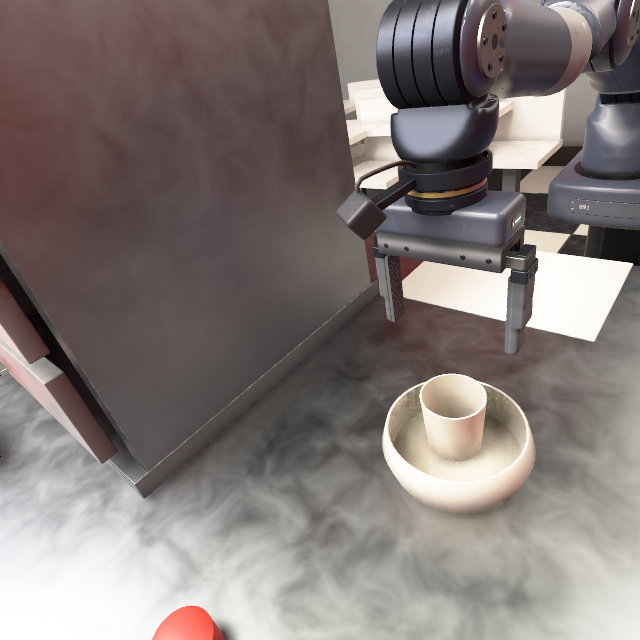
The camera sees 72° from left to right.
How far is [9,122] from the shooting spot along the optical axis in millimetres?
355

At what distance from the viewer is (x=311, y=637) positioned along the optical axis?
0.383 m

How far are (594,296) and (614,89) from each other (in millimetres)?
324

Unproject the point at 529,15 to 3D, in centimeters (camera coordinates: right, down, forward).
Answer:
(15.2, -22.1, 31.8)

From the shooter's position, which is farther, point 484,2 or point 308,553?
point 308,553

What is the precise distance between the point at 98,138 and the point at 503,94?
35.6 centimetres

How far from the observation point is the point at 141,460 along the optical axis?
1.722ft

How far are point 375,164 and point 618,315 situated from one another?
246.7 cm

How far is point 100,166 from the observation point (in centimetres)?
41.4

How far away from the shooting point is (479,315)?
714 mm

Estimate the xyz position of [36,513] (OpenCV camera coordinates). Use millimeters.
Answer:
(-359, 245, 557)

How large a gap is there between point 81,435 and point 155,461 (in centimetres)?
9.2

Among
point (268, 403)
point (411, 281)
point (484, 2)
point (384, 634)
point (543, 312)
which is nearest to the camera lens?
point (484, 2)

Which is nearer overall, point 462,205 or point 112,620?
point 462,205

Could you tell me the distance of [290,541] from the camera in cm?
46.0

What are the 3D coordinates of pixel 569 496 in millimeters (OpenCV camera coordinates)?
(251, 177, 442)

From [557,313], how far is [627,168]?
33.5cm

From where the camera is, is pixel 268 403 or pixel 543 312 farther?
pixel 543 312

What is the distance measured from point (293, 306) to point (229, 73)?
0.314 meters

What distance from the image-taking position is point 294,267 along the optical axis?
64.5 cm

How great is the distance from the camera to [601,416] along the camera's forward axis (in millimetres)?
512

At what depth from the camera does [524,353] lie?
0.623 meters

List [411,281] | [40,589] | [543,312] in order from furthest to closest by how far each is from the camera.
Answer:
[411,281] → [543,312] → [40,589]
